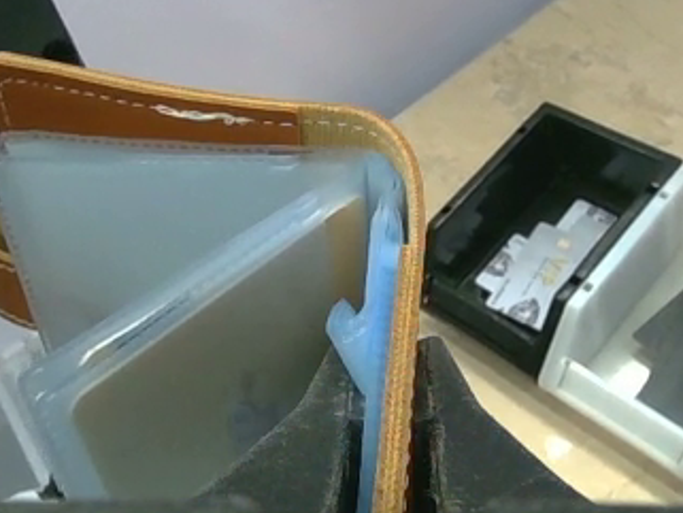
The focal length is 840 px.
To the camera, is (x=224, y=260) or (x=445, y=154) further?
(x=445, y=154)

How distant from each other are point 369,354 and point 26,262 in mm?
72

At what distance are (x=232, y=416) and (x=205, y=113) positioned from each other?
4.9 centimetres

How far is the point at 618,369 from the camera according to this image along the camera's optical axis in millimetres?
565

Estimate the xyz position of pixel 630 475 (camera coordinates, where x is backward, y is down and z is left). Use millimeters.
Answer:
(-529, 143, -188)

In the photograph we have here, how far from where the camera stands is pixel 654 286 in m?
0.586

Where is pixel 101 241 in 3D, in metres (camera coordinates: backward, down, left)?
(-0.147, -0.002, 0.041)

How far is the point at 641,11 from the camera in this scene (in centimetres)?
77.6

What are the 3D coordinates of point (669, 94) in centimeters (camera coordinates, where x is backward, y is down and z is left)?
(-70.7, -14.0, -28.4)

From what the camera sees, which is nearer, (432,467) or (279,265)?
(432,467)

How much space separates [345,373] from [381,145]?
0.036m

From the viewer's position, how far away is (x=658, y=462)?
1.730ft

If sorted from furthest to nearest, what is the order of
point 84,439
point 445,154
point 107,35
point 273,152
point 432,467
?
1. point 445,154
2. point 107,35
3. point 273,152
4. point 84,439
5. point 432,467

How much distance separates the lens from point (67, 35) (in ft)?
0.612

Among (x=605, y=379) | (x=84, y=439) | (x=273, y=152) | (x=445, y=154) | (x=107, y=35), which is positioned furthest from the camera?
(x=445, y=154)

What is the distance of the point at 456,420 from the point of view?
102mm

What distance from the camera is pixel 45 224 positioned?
14.6 centimetres

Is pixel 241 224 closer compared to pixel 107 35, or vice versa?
pixel 241 224

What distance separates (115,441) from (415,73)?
74.2 centimetres

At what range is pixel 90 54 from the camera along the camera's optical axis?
2.060 ft

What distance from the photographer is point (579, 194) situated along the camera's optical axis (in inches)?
25.87

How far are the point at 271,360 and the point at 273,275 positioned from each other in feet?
0.050

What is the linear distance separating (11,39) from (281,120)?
0.074 m
